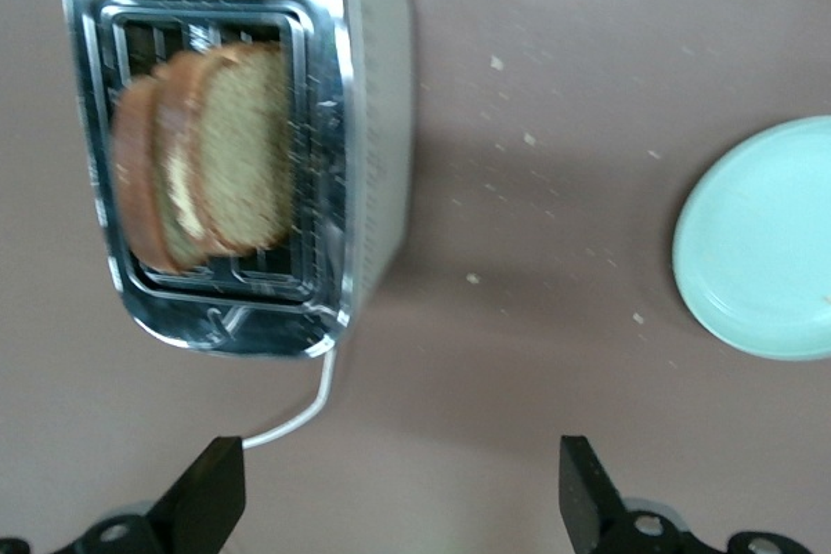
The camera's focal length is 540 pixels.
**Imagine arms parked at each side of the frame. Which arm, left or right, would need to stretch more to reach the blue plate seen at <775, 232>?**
left

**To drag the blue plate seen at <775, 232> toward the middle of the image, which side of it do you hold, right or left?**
left

